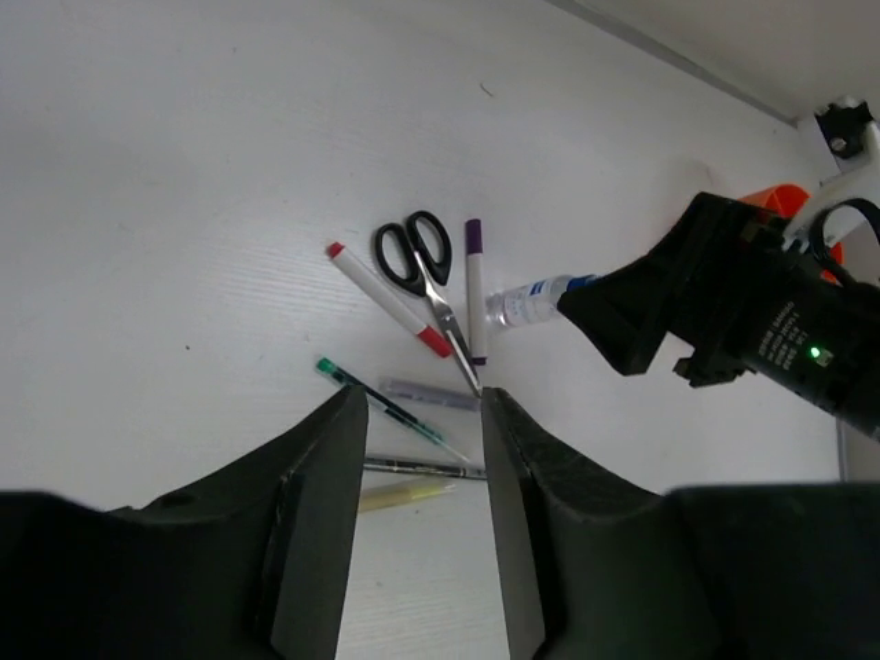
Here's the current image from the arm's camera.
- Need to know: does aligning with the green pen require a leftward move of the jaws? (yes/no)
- Yes.
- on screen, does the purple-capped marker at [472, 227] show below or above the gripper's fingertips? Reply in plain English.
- The purple-capped marker at [472, 227] appears above the gripper's fingertips in the picture.
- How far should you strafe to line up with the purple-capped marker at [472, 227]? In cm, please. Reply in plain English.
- For the purple-capped marker: 3.0 centimeters to the right.
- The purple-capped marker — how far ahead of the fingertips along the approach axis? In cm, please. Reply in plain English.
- About 27.4 centimeters along the axis.
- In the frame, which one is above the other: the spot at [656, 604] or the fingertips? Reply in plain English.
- The fingertips appear above the spot at [656, 604] in the frame.
